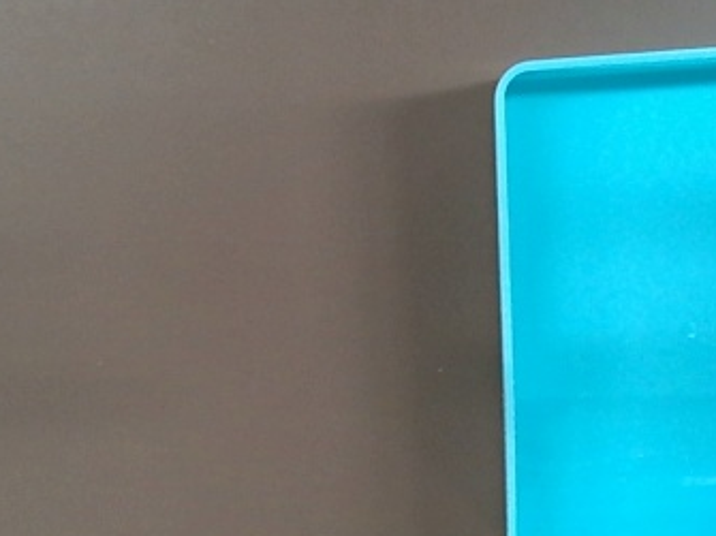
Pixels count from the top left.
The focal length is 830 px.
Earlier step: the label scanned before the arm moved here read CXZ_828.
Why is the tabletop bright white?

It isn't white; it's a dull brownish grey.

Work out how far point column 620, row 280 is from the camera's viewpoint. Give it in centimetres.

From the look of it, point column 620, row 280 is 47.9 cm from the camera.

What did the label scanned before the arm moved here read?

The scanned label read CXZ_828.

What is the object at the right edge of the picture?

It is a shallow-looking tray or bin with a raised rim and a rounded corner.

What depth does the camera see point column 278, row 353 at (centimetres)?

From the look of it, point column 278, row 353 is 50.0 cm from the camera.

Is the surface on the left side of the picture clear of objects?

Yes, it's clear.

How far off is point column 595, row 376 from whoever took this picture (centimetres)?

Along the camera's viewing axis, point column 595, row 376 is 49.4 cm out.

